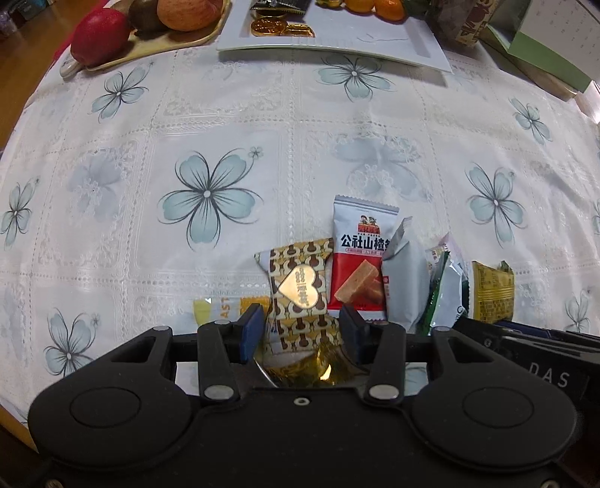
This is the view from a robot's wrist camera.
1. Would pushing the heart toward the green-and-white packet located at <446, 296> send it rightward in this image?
yes
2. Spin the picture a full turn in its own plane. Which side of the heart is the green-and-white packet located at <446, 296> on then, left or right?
right
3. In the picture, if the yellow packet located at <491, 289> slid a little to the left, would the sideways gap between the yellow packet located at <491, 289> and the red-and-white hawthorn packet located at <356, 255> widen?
no
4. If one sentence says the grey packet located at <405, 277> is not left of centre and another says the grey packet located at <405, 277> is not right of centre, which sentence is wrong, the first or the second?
the second
